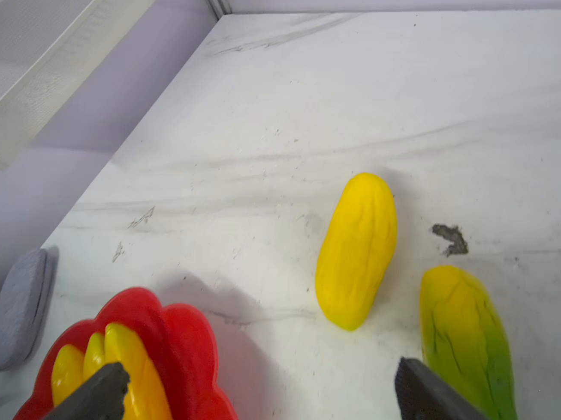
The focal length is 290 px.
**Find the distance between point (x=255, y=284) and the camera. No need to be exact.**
0.30m.

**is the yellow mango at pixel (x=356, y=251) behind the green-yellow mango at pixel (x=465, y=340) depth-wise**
Yes.

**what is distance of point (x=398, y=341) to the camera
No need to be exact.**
0.24m.

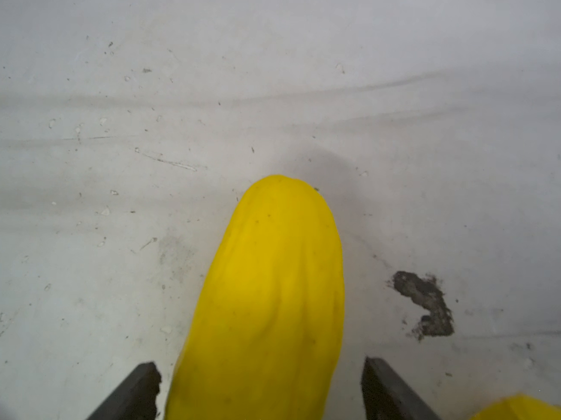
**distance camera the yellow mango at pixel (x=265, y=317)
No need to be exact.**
0.09m.

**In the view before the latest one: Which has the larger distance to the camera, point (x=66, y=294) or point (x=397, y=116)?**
Point (x=66, y=294).

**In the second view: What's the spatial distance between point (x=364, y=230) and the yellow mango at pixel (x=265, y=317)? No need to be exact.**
0.08m.

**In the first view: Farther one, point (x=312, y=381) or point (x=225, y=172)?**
Point (x=225, y=172).

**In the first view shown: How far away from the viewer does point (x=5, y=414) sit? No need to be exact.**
0.33m.

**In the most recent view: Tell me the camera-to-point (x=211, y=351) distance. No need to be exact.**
0.09m.

